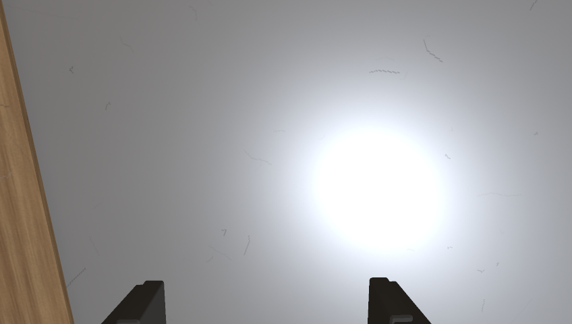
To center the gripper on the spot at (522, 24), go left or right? Right
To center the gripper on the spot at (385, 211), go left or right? Right
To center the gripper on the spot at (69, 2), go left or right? Left
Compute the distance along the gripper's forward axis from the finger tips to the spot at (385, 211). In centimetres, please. 4.1 centimetres
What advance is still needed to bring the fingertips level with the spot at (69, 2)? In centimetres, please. 2.7 centimetres
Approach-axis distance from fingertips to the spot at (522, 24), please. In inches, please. 1.5 inches
